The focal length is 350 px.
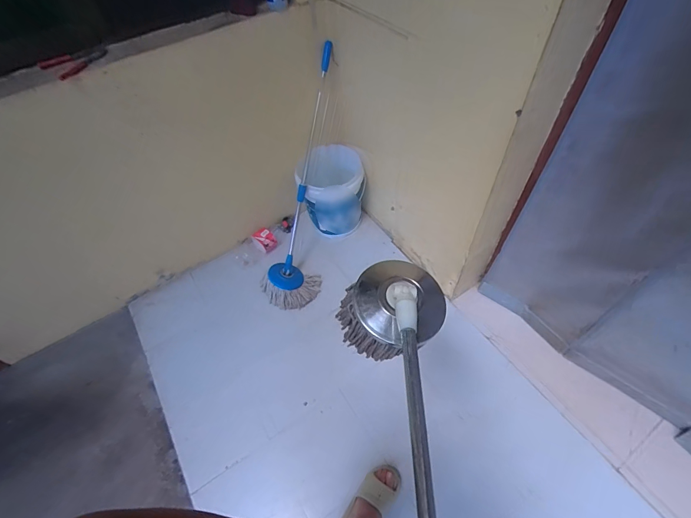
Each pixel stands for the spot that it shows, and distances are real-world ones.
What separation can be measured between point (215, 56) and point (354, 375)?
130.1cm

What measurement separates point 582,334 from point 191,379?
146.2 cm

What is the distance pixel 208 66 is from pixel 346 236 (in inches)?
35.88

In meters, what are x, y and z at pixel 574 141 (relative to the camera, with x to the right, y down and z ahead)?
(0.588, -0.302, 0.903)

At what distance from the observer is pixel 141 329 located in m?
1.545

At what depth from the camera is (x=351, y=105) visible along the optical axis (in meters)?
1.445

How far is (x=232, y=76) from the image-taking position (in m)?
1.405

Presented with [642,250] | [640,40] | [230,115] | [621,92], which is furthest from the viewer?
[230,115]

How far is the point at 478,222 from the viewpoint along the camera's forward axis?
3.671 feet

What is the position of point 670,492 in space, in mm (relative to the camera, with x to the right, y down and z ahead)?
(1005, 724, 1082)

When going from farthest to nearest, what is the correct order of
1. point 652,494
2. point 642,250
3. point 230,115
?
1. point 230,115
2. point 652,494
3. point 642,250

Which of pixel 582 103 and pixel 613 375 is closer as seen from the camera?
pixel 582 103

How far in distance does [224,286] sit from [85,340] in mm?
612

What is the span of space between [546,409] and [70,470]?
170.1 centimetres

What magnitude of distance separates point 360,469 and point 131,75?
1499mm

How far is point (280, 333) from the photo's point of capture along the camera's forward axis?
1.510 metres

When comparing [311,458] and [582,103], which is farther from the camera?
[311,458]

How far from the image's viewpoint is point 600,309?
1089 millimetres

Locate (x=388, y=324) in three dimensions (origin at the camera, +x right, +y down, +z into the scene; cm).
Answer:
(7.3, 11.1, 59.1)

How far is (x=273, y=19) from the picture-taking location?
4.135 feet

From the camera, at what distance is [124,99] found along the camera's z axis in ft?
3.886

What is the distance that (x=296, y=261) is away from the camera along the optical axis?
1670 millimetres

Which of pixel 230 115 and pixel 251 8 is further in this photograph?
pixel 230 115
